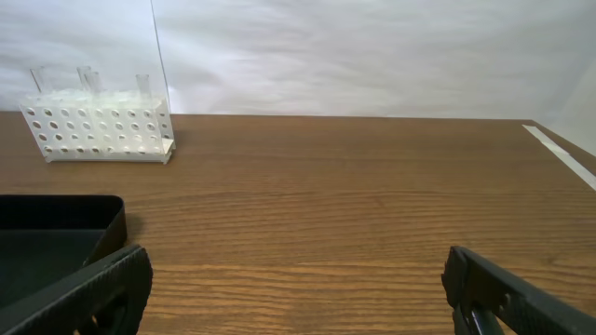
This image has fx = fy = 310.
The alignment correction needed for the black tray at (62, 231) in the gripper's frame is 26.0 centimeters to the left and 14.2 centimeters down.
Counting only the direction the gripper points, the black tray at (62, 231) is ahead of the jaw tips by 18.2 centimeters.
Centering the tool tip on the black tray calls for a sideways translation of 26.0 centimeters to the left.
